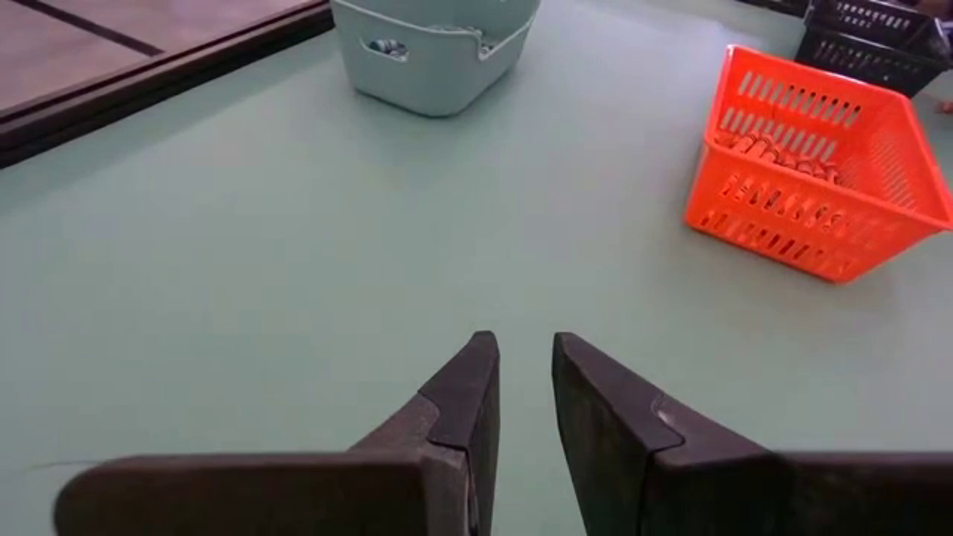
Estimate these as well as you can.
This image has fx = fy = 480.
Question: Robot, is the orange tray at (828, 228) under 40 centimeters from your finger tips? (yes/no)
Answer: yes

